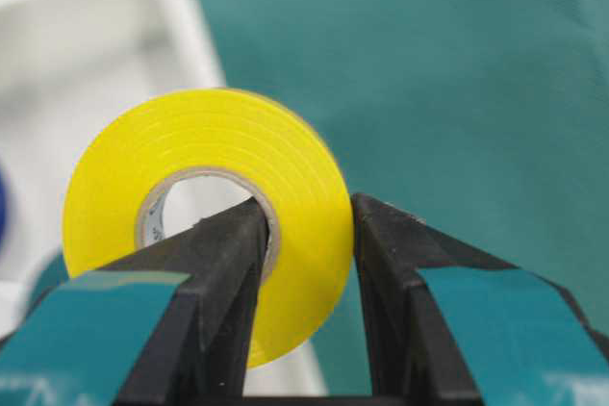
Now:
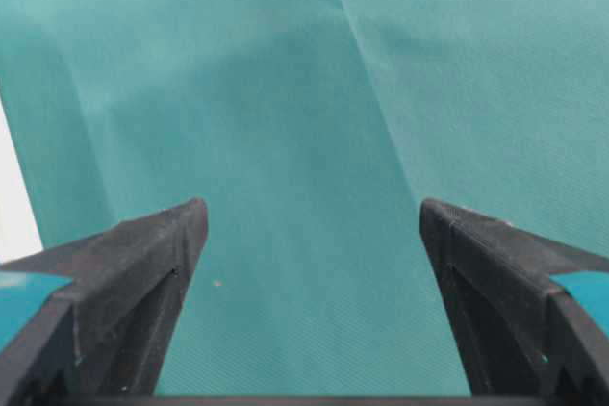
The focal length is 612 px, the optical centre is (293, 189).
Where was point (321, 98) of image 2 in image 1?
[560, 123]
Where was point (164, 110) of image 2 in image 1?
[384, 124]
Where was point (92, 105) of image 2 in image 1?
[307, 114]
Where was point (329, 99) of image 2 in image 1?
[568, 124]
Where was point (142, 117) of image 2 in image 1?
[361, 131]
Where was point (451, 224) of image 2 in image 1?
on the gripper
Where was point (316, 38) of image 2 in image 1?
[556, 58]
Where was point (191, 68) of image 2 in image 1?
[416, 82]
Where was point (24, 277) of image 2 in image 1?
on the gripper
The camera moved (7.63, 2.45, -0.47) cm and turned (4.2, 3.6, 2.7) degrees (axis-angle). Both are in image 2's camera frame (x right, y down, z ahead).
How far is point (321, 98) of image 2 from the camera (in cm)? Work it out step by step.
Match in image 1: (560, 123)
Lens distortion: small
With the camera's turn undone = (560, 123) rotated by (-4.2, -3.6, -2.7) degrees = (512, 158)
Parallax in x = 512 - 321 = 191 px
Pixels from centre = 512 - 293 = 219 px
Depth = (focal length * move right - pixels from centre * move ahead) / parallax = (612 * 7.63 - 219 * (-0.47)) / 191 = (4669.56 - (-102.93)) / 191 = 4772.49 / 191 = 25.0 cm
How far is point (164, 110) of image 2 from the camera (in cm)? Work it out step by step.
Match in image 1: (384, 124)
Lens distortion: small
With the camera's turn undone = (384, 124) rotated by (-4.2, -3.6, -2.7) degrees = (343, 166)
Parallax in x = 343 - 164 = 179 px
Pixels from centre = 343 - 293 = 50 px
Depth = (focal length * move right - pixels from centre * move ahead) / parallax = (612 * 7.63 - 50 * (-0.47)) / 179 = (4669.56 - (-23.5)) / 179 = 4693.06 / 179 = 26.2 cm
